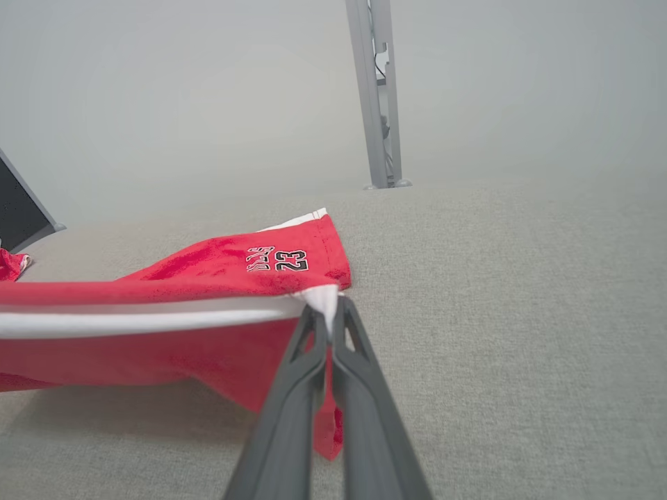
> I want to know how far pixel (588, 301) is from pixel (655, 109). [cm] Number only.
59.5
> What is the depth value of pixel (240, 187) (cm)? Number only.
85.2
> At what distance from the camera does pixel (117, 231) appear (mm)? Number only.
537
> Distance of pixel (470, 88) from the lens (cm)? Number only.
65.5
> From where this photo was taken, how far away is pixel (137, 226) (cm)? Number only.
53.3
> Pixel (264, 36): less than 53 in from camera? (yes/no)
Yes
